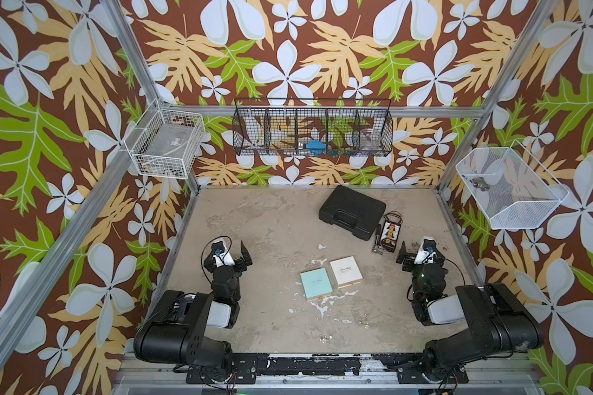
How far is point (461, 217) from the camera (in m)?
1.122
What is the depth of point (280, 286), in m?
0.926
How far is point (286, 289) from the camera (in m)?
0.919
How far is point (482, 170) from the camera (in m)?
0.992
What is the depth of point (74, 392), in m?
0.604
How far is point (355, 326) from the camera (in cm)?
83.9
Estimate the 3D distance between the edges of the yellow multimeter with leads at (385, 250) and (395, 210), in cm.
20.5
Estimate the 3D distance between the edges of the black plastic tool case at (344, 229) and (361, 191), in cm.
19.4
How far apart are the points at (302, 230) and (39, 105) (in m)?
0.820
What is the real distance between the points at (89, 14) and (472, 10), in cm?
103.0
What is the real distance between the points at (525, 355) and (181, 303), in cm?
99.6
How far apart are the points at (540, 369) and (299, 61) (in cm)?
116.8
